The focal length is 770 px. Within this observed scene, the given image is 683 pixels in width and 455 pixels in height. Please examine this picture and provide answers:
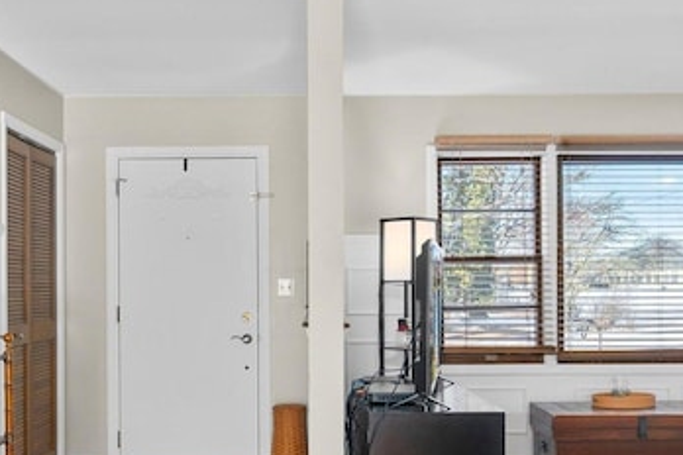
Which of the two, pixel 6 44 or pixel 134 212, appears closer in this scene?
pixel 6 44

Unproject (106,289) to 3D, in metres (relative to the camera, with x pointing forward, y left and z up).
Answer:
(5.08, 1.60, -0.42)

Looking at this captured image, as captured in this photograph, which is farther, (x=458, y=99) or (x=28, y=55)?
(x=458, y=99)

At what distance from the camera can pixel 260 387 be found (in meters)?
5.07

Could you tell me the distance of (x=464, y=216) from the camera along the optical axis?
17.5ft

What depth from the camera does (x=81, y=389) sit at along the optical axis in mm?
5018

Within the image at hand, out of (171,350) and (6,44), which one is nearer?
(6,44)

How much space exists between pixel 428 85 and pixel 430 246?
6.53 ft

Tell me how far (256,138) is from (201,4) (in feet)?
5.61

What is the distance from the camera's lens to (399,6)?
3.73 metres

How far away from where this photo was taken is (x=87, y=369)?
5040 mm

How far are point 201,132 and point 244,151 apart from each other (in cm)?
33

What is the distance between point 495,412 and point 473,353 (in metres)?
1.90

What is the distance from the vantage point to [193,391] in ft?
16.5

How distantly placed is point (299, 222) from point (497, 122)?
5.04ft

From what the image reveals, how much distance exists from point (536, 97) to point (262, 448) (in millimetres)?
3042

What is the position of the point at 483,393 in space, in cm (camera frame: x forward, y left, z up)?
(526, -96, -113)

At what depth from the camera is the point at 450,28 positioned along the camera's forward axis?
4060mm

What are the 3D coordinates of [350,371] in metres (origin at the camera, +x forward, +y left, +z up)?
(5.21, -0.05, -0.99)

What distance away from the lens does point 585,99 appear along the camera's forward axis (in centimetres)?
548

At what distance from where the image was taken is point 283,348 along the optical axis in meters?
5.10
